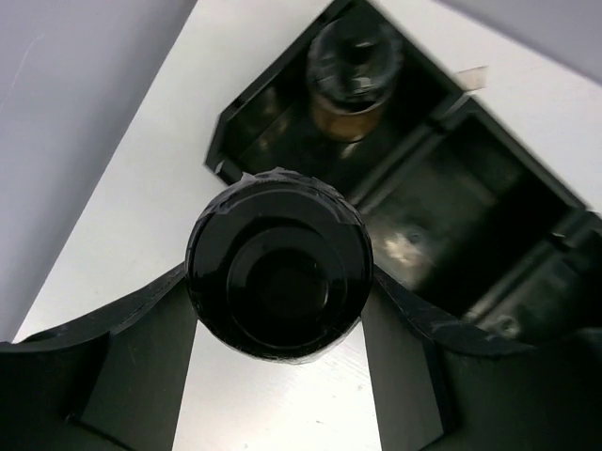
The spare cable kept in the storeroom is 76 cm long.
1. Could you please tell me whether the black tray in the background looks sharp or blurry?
The black tray looks somewhat blurry.
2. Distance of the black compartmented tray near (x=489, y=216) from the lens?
~13.1 in.
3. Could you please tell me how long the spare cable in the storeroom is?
The spare cable in the storeroom is 76 cm long.
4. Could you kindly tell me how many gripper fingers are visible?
Two gripper fingers.
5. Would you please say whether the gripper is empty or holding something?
The gripper is holding a round black object.
